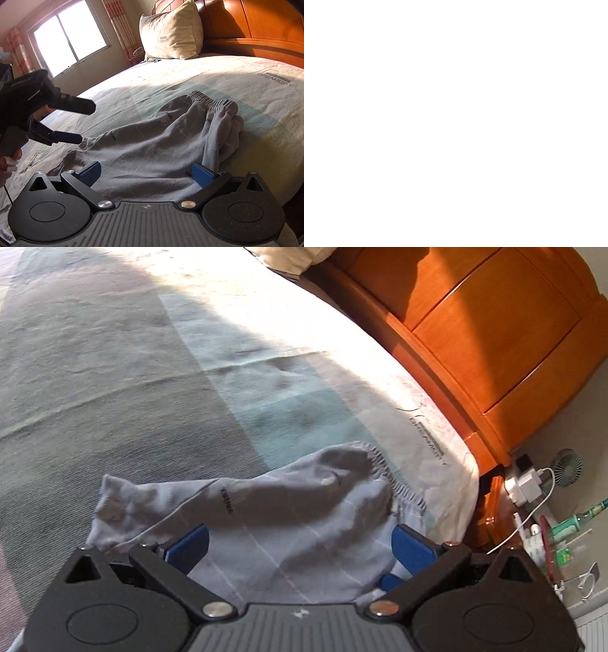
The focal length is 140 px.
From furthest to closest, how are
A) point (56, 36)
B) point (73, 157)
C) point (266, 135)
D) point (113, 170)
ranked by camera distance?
1. point (56, 36)
2. point (73, 157)
3. point (113, 170)
4. point (266, 135)

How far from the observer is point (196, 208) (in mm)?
54

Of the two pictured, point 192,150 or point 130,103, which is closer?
point 192,150

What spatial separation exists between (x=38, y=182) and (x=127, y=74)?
104.1 cm

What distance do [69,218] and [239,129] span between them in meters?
0.178

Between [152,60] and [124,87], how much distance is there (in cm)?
66.5

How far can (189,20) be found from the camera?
524 millimetres

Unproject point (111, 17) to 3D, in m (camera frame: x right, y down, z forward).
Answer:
(-0.606, -1.910, 1.781)

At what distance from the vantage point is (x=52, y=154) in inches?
14.49

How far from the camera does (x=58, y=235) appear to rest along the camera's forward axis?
32mm

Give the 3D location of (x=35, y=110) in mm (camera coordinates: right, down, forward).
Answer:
(-130, -23, 125)

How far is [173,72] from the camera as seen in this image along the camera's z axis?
21.06 inches

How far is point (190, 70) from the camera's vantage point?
0.468 meters

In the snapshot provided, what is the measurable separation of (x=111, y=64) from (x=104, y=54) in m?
0.231

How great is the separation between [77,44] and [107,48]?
2.106 feet

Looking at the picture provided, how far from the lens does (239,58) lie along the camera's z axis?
40.3 cm

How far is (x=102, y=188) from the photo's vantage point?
0.175 m

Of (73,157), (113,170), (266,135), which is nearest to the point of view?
(266,135)

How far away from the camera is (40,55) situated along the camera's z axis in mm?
1909

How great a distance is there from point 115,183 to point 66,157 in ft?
0.505

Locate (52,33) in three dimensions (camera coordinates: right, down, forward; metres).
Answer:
(-1.868, -1.914, 1.798)

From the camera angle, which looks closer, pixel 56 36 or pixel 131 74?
pixel 131 74

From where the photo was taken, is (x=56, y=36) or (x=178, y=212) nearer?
(x=178, y=212)
